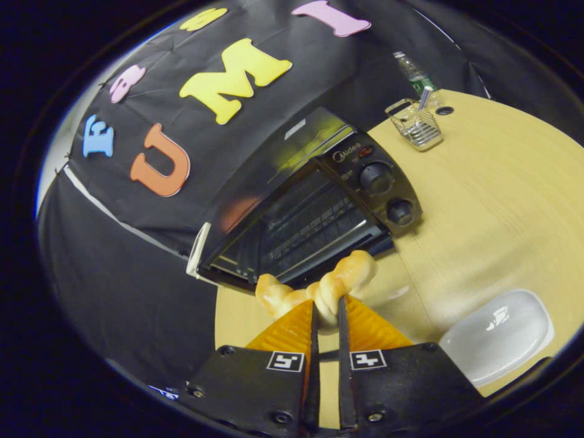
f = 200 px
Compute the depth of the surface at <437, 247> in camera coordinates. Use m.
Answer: Roughly 0.217 m from the viewpoint.
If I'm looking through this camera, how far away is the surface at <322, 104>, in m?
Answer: Maybe 0.561 m.
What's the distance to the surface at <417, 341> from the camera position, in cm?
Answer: Looks like 16.1 cm.
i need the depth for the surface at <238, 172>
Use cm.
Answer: The surface at <238, 172> sits about 71.1 cm away.
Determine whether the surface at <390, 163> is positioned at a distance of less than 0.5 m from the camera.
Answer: Yes
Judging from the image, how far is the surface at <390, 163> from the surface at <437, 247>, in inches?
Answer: They're about 6.1 in apart.
